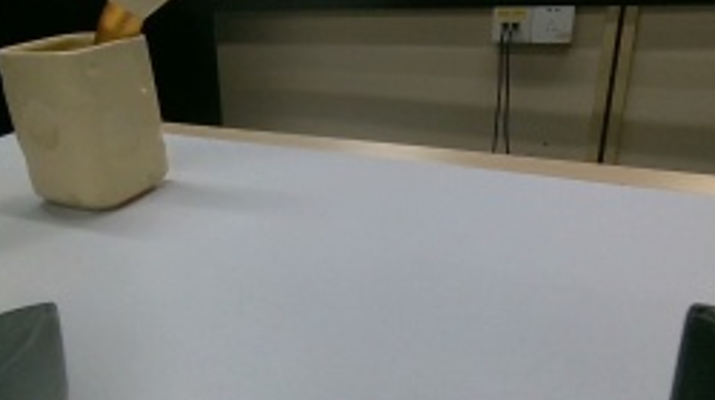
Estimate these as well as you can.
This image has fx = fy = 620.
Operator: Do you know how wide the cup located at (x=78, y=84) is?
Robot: Probably around 9.7 centimetres.
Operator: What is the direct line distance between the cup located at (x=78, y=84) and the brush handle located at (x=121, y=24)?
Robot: It's about 6.0 centimetres.
